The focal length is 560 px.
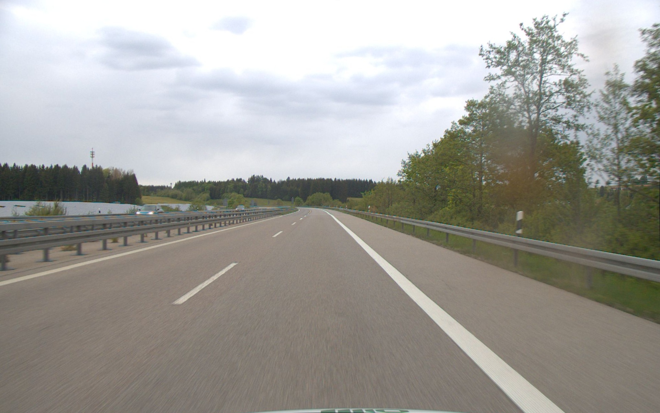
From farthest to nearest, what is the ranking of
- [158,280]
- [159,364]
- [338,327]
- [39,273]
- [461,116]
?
[461,116], [39,273], [158,280], [338,327], [159,364]

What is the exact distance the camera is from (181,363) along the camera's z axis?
5418 millimetres

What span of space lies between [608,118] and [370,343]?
16.8 metres

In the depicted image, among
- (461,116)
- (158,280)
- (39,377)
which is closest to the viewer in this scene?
(39,377)

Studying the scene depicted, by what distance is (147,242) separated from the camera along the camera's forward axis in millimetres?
22566

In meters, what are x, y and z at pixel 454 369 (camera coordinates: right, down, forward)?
(1.14, 1.51, 5.29)

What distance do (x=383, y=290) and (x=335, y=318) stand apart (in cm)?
259

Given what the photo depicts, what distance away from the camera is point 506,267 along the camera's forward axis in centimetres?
1441

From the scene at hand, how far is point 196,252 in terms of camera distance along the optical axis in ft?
58.3

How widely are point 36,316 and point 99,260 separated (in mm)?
8116

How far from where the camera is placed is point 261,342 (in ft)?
20.4

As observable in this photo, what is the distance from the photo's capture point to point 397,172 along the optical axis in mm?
71839

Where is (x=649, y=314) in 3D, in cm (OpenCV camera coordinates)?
(466, 157, 824)

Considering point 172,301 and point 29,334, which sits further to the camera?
point 172,301

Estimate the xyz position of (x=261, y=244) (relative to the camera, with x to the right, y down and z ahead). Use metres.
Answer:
(-2.87, 1.53, 21.61)

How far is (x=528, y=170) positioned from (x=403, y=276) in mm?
28262

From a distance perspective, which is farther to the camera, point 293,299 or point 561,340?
point 293,299

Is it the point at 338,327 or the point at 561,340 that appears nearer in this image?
the point at 561,340

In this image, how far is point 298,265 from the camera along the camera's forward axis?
1426 cm

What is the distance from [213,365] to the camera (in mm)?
5353

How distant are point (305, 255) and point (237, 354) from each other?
1147cm

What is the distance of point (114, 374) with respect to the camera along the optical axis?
4978 millimetres

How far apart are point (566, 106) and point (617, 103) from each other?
415 inches
